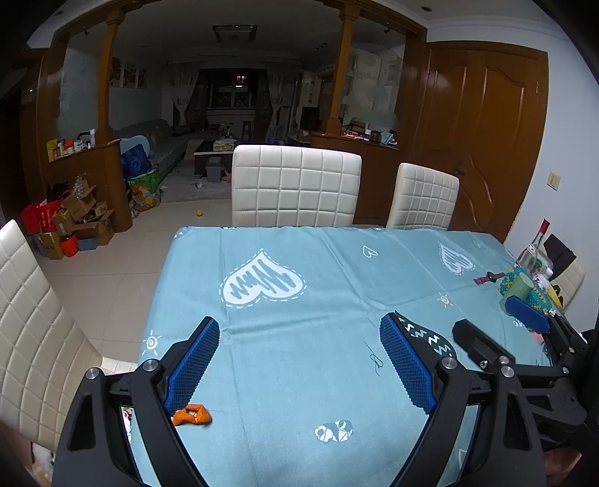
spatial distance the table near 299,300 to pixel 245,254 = 168 millimeters
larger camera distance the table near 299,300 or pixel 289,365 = the table near 299,300
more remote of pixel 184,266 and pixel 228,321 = pixel 184,266
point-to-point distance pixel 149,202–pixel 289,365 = 2505 millimeters
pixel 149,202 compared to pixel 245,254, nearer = pixel 245,254
